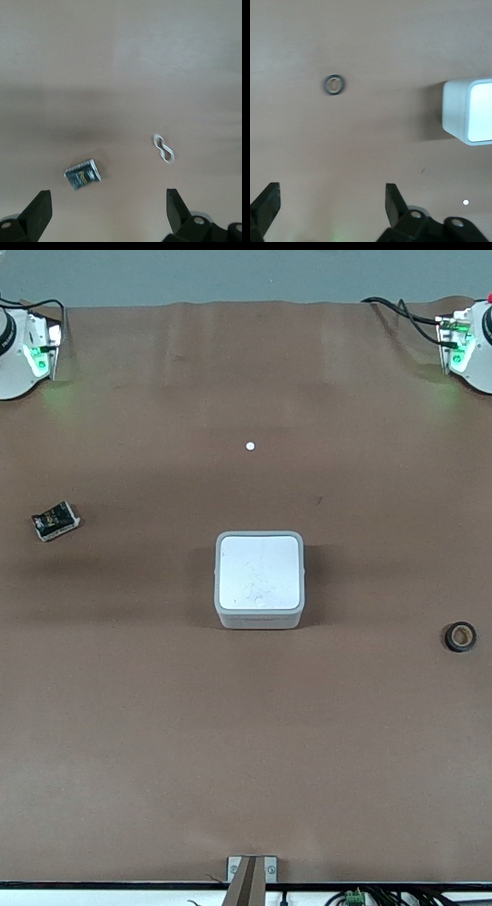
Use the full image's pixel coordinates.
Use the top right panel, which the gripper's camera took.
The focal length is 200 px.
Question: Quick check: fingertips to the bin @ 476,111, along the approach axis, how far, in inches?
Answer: 10.5 inches.

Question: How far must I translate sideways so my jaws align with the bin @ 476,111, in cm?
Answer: Right 29.7 centimetres.

